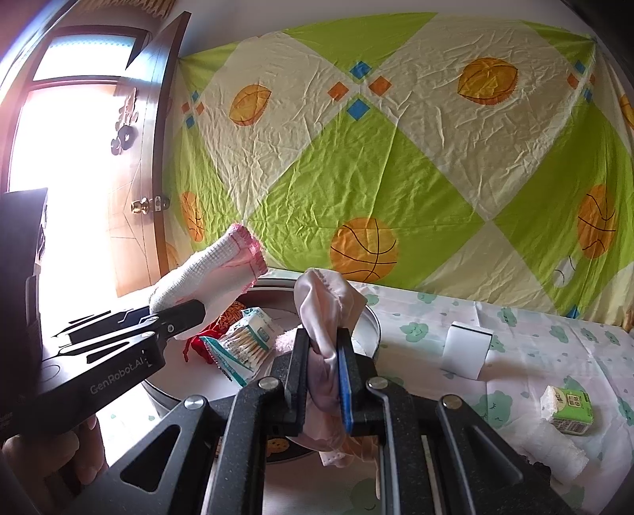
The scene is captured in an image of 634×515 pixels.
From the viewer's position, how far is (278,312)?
37.6 centimetres

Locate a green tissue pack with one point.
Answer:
[569, 408]

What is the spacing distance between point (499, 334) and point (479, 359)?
0.141 meters

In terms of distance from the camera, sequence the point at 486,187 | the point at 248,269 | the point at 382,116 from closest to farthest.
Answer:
the point at 248,269
the point at 486,187
the point at 382,116

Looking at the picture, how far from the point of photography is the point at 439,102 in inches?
12.91

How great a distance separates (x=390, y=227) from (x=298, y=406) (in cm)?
42.5

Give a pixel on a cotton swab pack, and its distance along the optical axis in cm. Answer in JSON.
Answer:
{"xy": [248, 337], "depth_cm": 25.7}

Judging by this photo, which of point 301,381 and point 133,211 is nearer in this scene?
point 301,381

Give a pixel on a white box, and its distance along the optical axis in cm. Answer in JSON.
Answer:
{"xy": [468, 352], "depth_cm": 22.4}

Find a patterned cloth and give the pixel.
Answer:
(534, 356)

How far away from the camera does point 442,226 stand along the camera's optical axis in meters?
0.407

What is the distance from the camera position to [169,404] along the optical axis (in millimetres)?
126

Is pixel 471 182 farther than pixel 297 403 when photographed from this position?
Yes

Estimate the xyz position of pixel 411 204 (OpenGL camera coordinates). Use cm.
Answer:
(17.0, 12.6, -41.6)

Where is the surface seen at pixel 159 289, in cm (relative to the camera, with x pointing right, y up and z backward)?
(-10.8, -1.1, -13.7)

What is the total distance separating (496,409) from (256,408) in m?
0.247

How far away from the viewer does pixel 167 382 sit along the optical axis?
0.685ft

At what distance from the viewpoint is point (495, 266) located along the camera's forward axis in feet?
1.287

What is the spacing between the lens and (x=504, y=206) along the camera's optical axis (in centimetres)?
34.0

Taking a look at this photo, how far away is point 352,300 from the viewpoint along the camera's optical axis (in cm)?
12.9

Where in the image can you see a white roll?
[555,455]

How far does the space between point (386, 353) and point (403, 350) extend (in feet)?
0.081
